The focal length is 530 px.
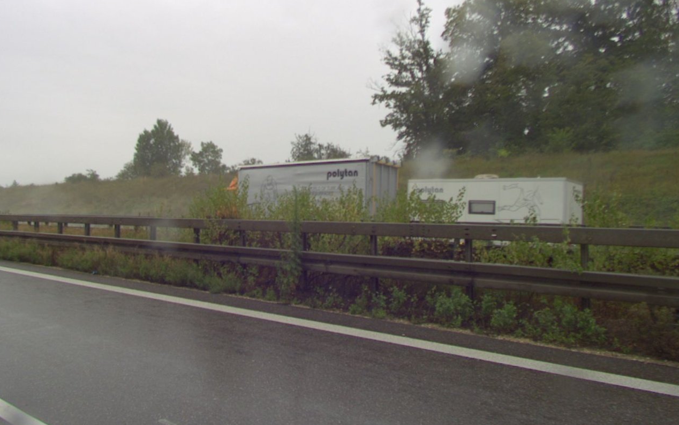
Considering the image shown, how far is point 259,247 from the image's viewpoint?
30.7 feet

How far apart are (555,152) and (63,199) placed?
5656cm

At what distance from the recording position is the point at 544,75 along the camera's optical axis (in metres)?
47.8

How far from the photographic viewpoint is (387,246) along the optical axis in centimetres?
778

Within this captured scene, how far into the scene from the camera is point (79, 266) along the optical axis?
11094 millimetres

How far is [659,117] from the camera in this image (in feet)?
145

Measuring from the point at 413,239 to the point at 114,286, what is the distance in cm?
624

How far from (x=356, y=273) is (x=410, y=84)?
45.6 metres

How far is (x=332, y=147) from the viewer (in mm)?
72449

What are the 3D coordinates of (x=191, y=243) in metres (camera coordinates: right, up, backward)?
(-3.10, -0.63, -10.93)

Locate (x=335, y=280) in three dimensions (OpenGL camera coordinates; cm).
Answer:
(-9, -107, -880)

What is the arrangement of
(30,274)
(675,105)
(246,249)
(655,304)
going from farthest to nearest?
(675,105)
(30,274)
(246,249)
(655,304)

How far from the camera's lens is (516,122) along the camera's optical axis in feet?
165

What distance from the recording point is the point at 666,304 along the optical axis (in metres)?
6.23

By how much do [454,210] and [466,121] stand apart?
46.4 meters

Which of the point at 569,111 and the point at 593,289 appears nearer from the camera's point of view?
the point at 593,289

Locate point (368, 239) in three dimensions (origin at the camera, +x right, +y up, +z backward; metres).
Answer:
(0.42, -0.40, -8.36)

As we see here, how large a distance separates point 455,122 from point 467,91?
324 centimetres

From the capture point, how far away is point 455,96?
5412 cm

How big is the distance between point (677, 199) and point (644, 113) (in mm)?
19060

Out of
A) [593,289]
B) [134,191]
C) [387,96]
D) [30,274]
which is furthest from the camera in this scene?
[134,191]

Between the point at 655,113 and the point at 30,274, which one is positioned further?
the point at 655,113

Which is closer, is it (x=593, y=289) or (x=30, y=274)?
(x=593, y=289)
